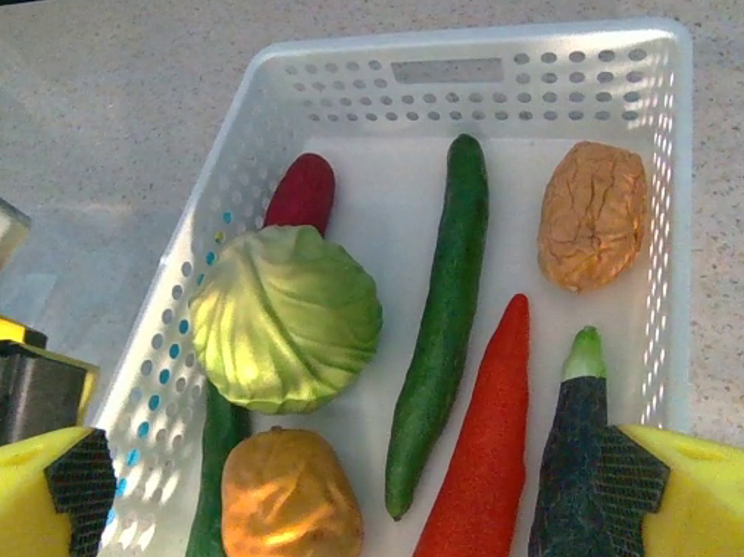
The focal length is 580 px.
Which of the light-green cabbage near (287, 316) and the white perforated basket near (460, 46) is the more distant one from the gripper's fingertips?
white perforated basket
Which way — left or right — should the gripper slide to line up with the dark eggplant near (580, 472)?
right
For the gripper to distance itself from the red chili near (483, 472), does it need to move left or right?
left
On the screen, to get to the red chili near (483, 472), which vertical direction does the light-green cabbage near (287, 316) need to take?
down
